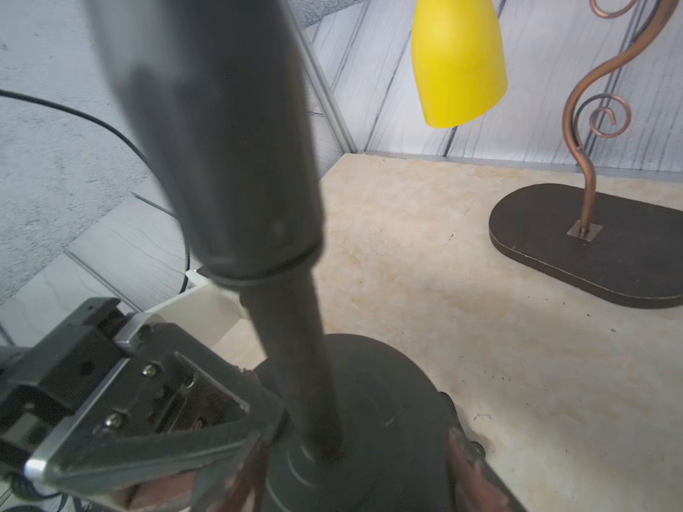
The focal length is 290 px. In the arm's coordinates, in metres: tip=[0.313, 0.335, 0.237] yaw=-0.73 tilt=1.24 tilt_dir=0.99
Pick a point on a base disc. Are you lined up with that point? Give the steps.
Base disc: at (653, 260)
Where the gripper would land, going straight down: (381, 452)
Offset right in the image: about 0.227 m
Offset up in the image: about 0.175 m
Image right, in the arm's axes = (cos(yaw), sin(yaw)) = (cos(-0.73), sin(-0.73)) = (0.745, -0.667)
Image up, in the arm's axes = (-sin(yaw), cos(yaw)) = (0.667, 0.745)
Move = offset right * image right + offset up * image up = 0.227 * (0.745, -0.667) + 0.175 * (0.667, 0.745) = (0.286, -0.021) m
Target = tip + move = (0.313, 0.335) + (0.286, -0.021) = (0.599, 0.314) m
Length of the move = sqrt(0.286^2 + (-0.021)^2) = 0.287 m
Lined up (within 0.02 m)? 0.287 >= 0.02, so no
